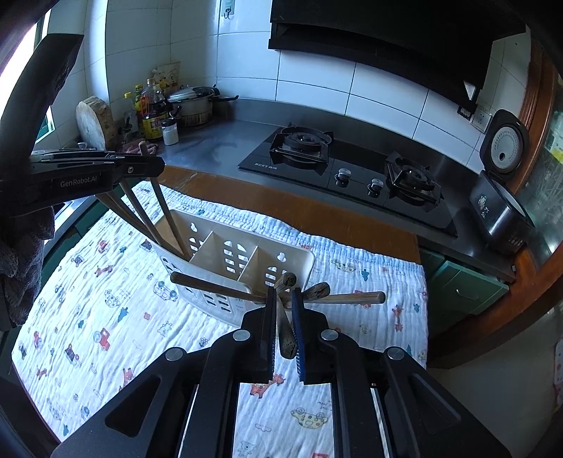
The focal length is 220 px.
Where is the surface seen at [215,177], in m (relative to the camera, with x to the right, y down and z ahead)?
(-0.181, -0.175, 0.573)

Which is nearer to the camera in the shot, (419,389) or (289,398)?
(419,389)

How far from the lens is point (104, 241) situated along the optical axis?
0.381m

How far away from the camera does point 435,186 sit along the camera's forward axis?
618 mm

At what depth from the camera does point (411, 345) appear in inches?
11.61

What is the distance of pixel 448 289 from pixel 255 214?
0.675 metres

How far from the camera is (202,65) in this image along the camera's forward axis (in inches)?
31.32

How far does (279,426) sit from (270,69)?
1.158 metres

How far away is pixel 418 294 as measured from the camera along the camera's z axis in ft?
1.195

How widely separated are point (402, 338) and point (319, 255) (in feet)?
0.732

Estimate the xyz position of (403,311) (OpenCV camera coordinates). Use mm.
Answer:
(227, 132, 340)

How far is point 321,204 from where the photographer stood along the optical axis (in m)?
0.535

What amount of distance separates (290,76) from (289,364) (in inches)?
40.38

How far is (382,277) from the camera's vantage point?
389mm

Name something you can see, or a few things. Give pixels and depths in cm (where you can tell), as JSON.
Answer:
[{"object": "printed cloth", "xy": [106, 317], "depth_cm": 27.1}, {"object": "white plastic utensil holder", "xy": [232, 261], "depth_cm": 29.2}, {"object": "wooden utensil handle", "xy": [286, 335]}]

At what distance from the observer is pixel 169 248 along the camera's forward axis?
224 millimetres

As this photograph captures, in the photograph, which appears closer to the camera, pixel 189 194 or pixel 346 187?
pixel 189 194

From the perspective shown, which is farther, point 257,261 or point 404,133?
point 404,133
